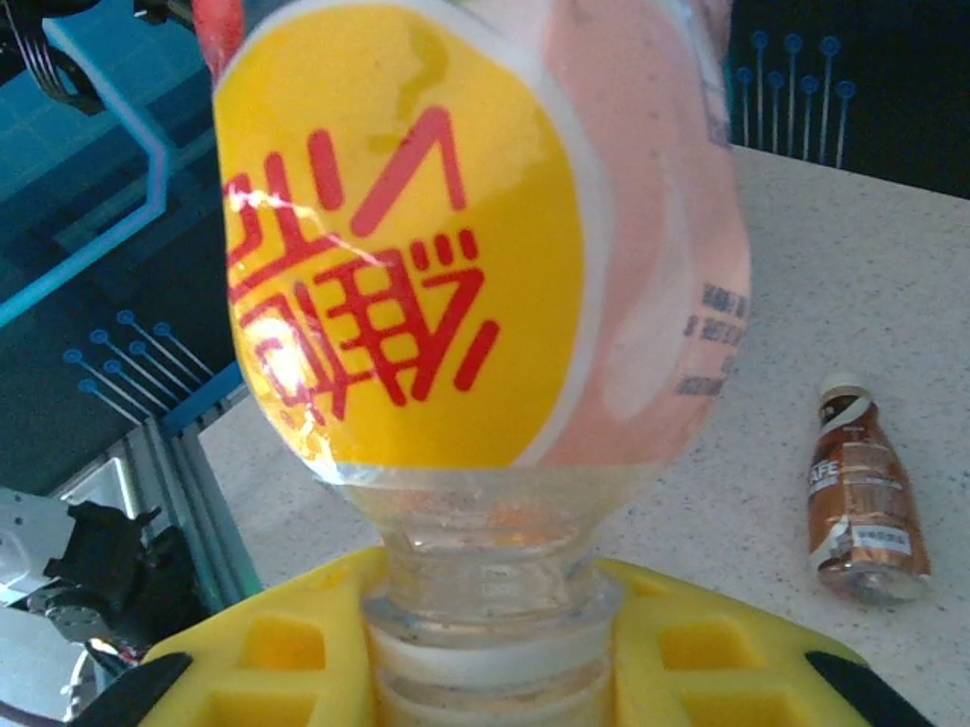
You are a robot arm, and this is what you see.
The overall length of the brown bottle works out to 6.1 inches.
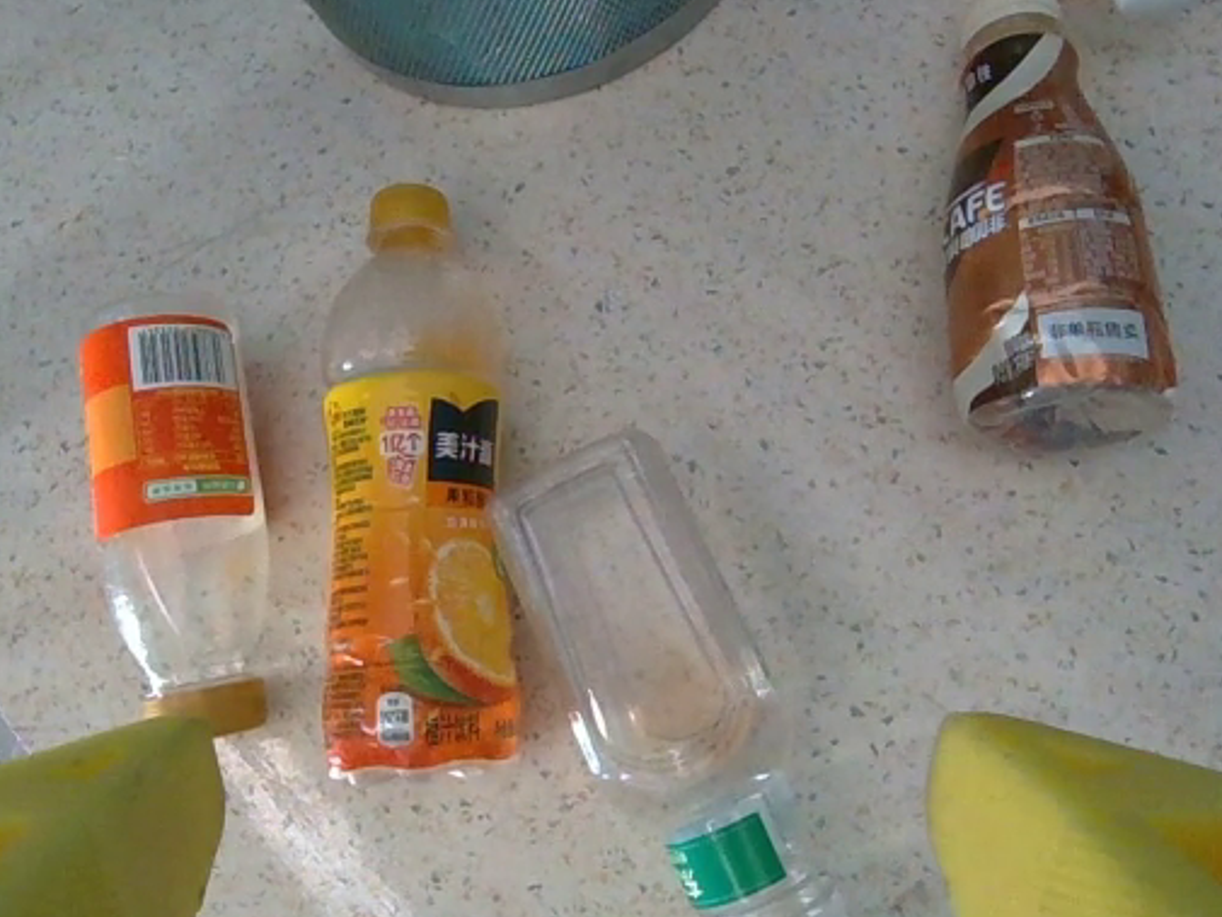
The overall length of the orange juice bottle at (414, 572) works out to 7.9 inches.
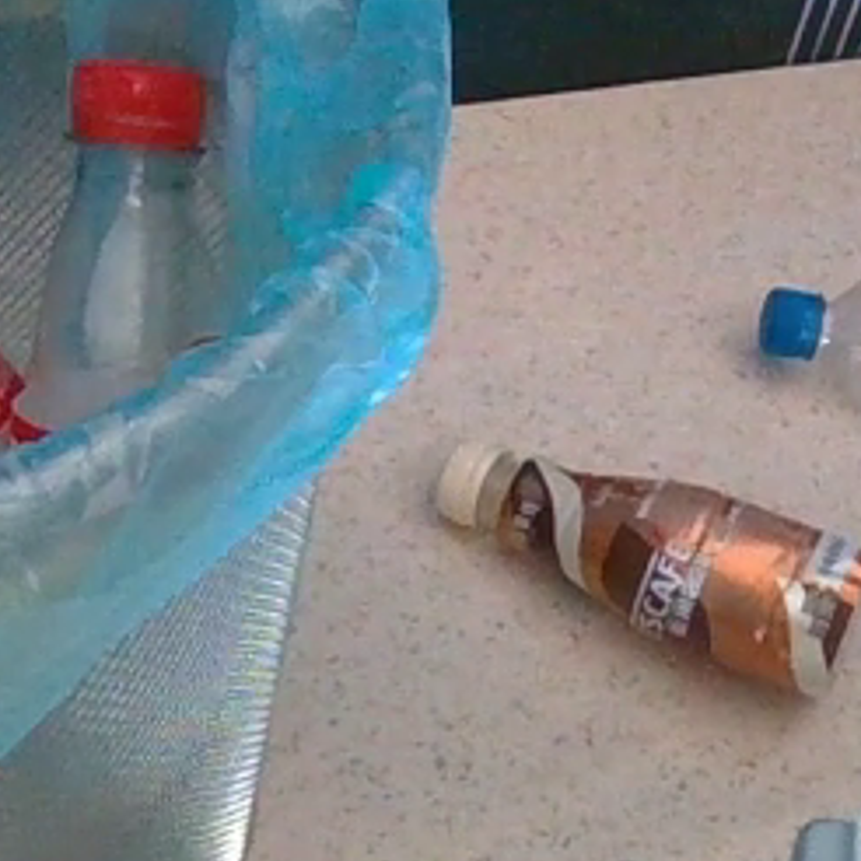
The overall length of the brown-labelled bottle works out to 6.3 inches.
